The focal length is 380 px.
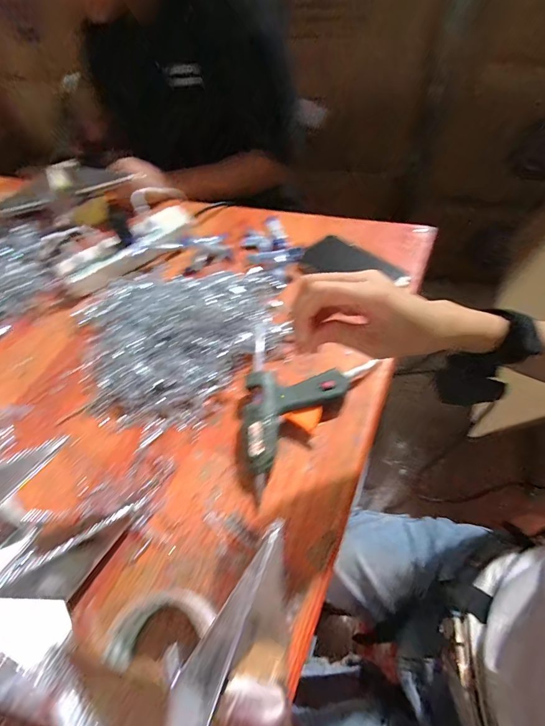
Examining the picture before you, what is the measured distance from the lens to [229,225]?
2.283 ft

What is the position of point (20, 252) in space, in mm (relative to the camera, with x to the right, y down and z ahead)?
(-432, -190, 645)

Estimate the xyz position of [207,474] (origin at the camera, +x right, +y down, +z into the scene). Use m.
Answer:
(-0.068, 0.117, 0.394)

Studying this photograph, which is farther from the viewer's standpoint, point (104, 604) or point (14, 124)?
point (14, 124)

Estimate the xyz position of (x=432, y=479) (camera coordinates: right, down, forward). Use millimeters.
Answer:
(444, 323, 1043)

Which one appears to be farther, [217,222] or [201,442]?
[217,222]

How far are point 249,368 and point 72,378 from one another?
250 millimetres

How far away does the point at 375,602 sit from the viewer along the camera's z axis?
1.499ft

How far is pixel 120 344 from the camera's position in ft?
1.615

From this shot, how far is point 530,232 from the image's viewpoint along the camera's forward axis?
70.2 centimetres

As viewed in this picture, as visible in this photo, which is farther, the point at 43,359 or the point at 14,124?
the point at 14,124

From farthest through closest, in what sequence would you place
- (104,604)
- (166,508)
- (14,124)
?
(14,124) > (166,508) > (104,604)

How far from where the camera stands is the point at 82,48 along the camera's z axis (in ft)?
2.387

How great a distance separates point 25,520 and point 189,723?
11.02 inches

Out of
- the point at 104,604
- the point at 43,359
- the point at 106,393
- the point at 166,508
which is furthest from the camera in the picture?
the point at 43,359

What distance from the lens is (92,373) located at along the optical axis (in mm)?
499

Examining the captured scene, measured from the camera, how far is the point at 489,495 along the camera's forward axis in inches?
38.68

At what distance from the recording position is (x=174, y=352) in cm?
44.8

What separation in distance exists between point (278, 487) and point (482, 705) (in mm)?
239

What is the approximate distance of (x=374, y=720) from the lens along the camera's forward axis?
409 millimetres

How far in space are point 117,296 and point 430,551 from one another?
1.769ft

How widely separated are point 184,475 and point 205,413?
0.238 feet

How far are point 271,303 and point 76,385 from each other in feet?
0.920
